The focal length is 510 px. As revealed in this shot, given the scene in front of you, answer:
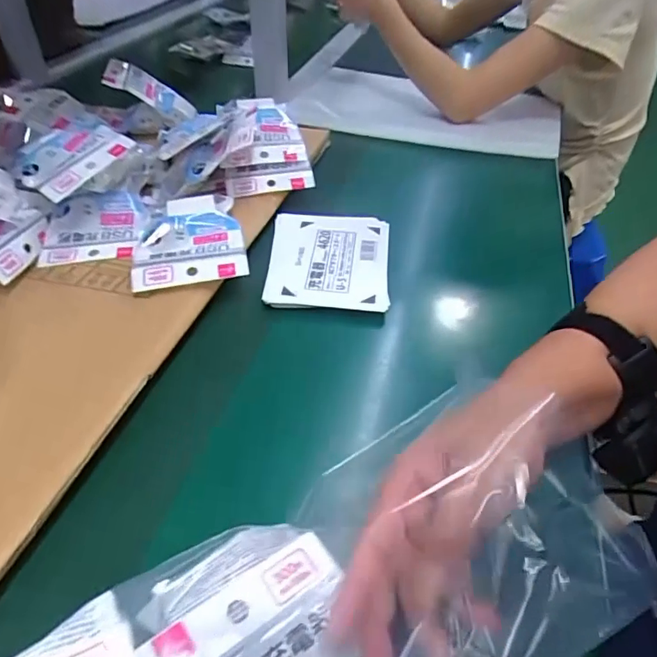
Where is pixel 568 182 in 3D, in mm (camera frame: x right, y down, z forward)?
(416, -253, 877)

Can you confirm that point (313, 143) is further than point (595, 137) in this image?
No

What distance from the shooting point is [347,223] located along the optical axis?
1.791 ft

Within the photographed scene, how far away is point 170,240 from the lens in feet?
1.553

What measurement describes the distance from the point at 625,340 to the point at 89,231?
0.477 metres

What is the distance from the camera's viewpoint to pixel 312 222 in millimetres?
549

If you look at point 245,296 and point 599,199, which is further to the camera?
point 599,199

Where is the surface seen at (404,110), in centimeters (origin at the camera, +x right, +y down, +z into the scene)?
(11.4, -32.8, 76.3)

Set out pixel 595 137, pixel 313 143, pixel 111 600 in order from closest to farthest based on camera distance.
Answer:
1. pixel 111 600
2. pixel 313 143
3. pixel 595 137

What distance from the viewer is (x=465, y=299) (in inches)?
36.96

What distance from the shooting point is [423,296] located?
3.003 feet

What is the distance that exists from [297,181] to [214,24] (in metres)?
0.929

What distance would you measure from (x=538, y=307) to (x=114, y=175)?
0.756m

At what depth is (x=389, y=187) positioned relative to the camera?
2.408 feet

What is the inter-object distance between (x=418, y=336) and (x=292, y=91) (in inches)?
20.89

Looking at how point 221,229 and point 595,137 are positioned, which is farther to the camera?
point 595,137

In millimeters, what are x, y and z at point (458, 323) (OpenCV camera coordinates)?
(249, -10, 968)

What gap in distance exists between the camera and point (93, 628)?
216 mm

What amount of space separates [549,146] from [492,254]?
230 millimetres

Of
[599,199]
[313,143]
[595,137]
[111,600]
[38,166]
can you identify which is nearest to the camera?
[111,600]

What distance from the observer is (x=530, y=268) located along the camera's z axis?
896 millimetres

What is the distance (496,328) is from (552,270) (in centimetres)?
14.7

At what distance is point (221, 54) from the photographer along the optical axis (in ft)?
3.432
